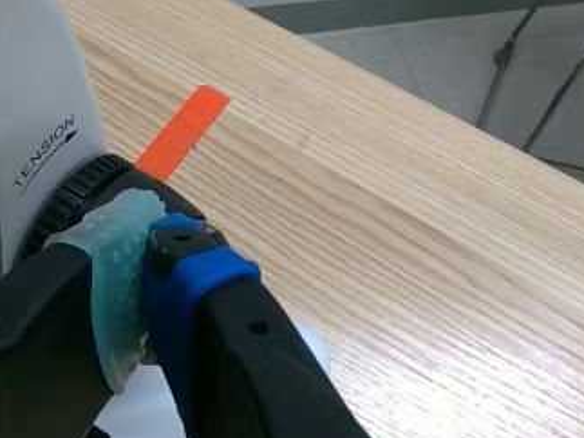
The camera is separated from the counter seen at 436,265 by 38cm.
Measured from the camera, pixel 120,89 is 40cm away.
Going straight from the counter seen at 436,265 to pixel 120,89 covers 20cm.
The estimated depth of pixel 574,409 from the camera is 36cm.
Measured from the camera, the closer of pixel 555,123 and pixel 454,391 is pixel 454,391.
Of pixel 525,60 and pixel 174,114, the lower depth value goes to pixel 174,114.
